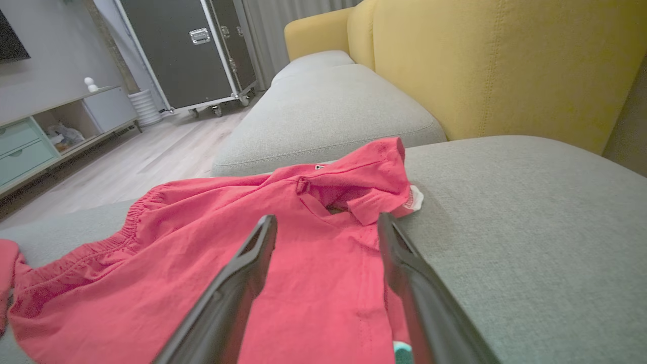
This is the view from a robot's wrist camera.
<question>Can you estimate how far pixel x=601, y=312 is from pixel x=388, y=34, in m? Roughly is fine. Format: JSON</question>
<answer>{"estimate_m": 1.11}</answer>
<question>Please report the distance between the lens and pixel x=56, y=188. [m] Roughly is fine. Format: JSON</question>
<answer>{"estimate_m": 1.67}</answer>
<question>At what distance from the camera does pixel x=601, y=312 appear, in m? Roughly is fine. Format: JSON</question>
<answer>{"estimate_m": 0.14}</answer>
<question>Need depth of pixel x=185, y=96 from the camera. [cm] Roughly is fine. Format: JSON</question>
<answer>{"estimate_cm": 233}</answer>
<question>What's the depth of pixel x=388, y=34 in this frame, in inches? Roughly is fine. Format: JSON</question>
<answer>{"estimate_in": 38}</answer>
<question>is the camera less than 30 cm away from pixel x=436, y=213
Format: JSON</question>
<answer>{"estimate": true}</answer>
